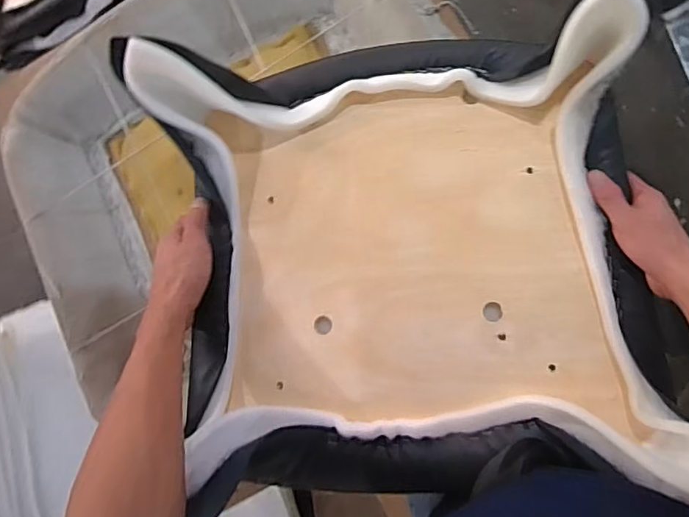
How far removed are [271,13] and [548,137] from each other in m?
0.39

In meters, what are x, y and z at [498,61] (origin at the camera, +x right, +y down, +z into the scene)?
(0.154, -0.197, 0.515)

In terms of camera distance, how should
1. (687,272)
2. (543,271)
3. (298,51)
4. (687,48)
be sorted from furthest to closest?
(687,48) > (298,51) > (543,271) > (687,272)

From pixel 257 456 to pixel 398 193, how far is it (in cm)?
29.9

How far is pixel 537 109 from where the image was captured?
523mm

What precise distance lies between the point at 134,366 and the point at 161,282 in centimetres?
9.0

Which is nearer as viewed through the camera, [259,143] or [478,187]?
[478,187]

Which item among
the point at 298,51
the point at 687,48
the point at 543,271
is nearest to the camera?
the point at 543,271

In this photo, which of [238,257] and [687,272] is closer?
[687,272]

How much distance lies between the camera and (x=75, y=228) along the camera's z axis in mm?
707

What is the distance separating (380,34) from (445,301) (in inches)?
12.35

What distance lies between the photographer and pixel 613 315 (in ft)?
1.57

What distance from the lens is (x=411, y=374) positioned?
1.721ft

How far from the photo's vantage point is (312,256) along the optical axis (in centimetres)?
56.0

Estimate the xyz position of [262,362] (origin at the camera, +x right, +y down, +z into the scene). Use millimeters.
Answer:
(-81, 105, 570)

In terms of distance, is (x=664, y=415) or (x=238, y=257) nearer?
(x=664, y=415)

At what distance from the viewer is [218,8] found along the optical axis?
0.67 metres

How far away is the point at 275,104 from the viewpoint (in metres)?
0.56

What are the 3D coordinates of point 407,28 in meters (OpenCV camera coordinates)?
(0.072, -0.259, 0.589)

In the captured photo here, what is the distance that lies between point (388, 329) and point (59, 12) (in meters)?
1.50

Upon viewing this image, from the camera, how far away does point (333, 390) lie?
546mm

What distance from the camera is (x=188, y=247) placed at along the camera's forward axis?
0.56m

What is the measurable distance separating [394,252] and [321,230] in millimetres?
80
